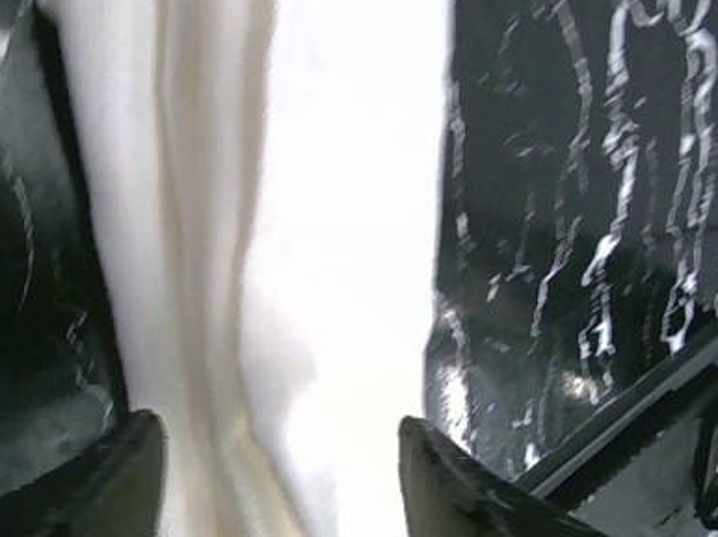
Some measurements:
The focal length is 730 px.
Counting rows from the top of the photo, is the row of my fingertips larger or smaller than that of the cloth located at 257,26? The row number is larger for the fingertips.
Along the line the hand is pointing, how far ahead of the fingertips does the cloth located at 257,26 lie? 4.3 centimeters ahead.
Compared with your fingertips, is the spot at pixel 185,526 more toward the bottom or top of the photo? The spot at pixel 185,526 is nearer the bottom of the photo than the fingertips.
